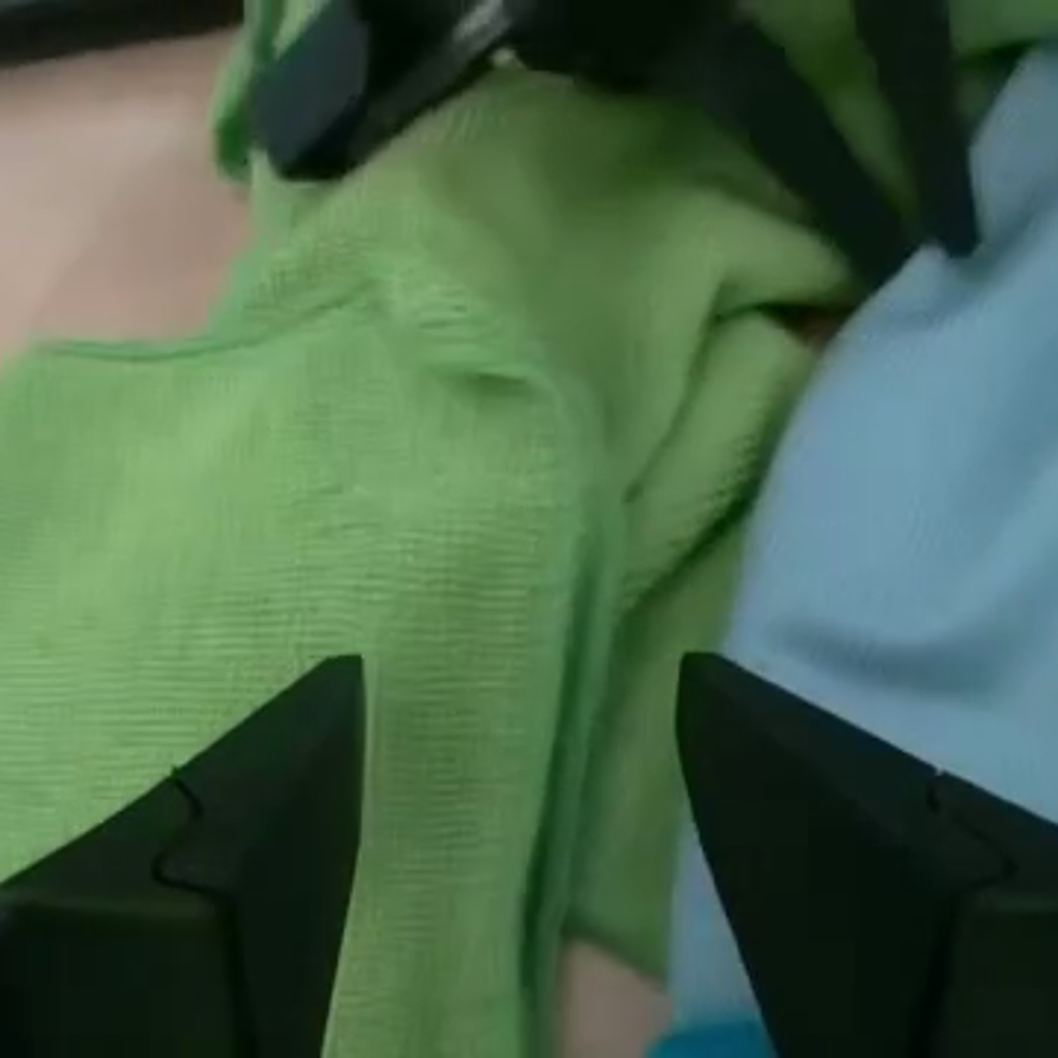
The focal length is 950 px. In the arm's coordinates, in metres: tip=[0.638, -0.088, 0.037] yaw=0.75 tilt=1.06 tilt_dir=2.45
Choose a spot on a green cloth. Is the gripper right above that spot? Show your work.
Green cloth: at (415, 474)
Going straight down, the gripper lands at: (540, 745)
Gap right in the picture ≈ -0.013 m
Gap up in the picture ≈ 0.035 m
Picture right, in the arm's axes = (cos(yaw), sin(yaw)) = (cos(0.75), sin(0.75)) = (0.732, 0.682)
Picture up, in the arm's axes = (-sin(yaw), cos(yaw)) = (-0.682, 0.732)
Move = gap right * picture right + gap up * picture up = -0.013 * (0.732, 0.682) + 0.035 * (-0.682, 0.732) = (-0.033, 0.017) m
Target = tip + move = (0.638, -0.088) + (-0.033, 0.017) = (0.605, -0.071) m
Distance to move = sqrt((-0.033)^2 + 0.017^2) = 0.037 m
Lined up (within 0.02 m)? 0.037 >= 0.02, so no
